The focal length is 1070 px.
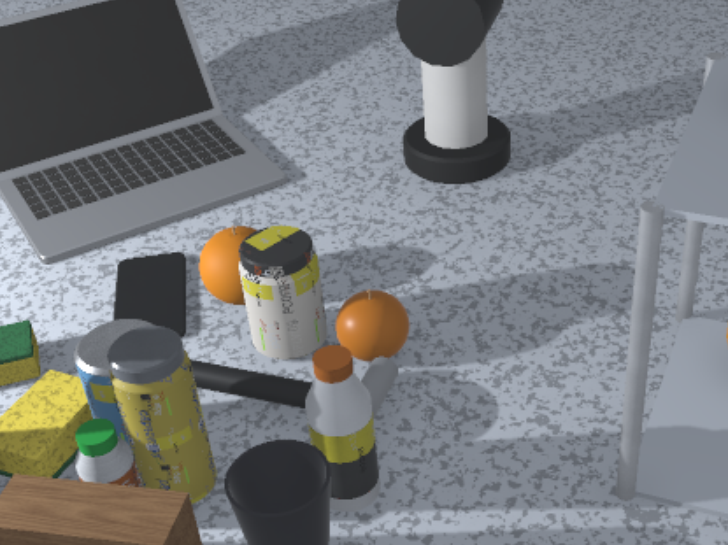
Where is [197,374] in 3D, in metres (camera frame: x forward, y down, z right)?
(1.002, 0.094, -0.154)

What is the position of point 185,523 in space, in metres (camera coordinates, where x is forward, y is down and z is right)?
(0.802, 0.187, -0.133)

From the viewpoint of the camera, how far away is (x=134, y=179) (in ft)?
4.358

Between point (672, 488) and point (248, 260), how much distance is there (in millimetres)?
423

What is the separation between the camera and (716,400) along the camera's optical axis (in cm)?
93.5

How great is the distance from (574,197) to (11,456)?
0.676m

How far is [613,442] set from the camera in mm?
912

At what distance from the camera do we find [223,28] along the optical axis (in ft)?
5.670

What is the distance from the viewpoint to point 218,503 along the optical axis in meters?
0.896

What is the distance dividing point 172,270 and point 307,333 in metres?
0.217

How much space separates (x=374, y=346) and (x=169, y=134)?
0.559m

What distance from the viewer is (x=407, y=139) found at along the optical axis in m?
1.314

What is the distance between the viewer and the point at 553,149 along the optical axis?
4.383 ft

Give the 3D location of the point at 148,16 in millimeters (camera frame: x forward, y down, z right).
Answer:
(1423, -330, -277)

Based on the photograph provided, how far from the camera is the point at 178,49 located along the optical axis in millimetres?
1436

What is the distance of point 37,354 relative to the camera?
3.506 feet
